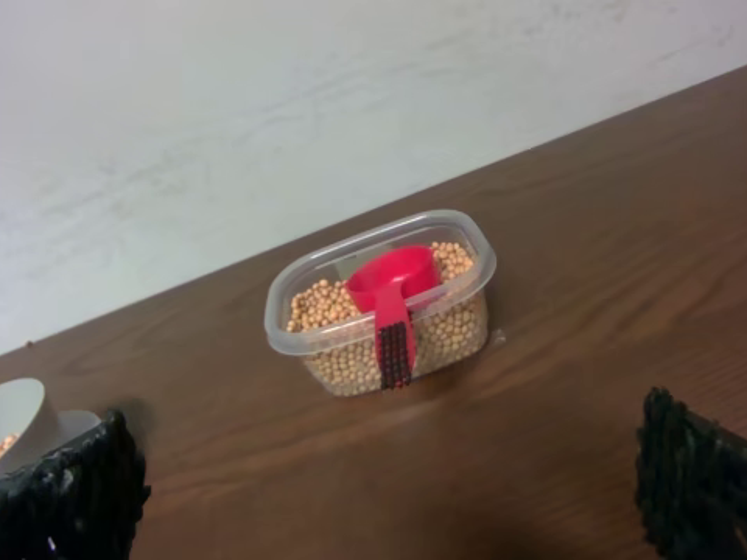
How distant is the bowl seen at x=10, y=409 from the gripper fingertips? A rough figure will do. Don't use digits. Three hundred ninety-one millimetres
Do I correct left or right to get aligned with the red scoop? Right
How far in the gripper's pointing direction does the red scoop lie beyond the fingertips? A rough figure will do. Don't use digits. Two hundred forty-three millimetres
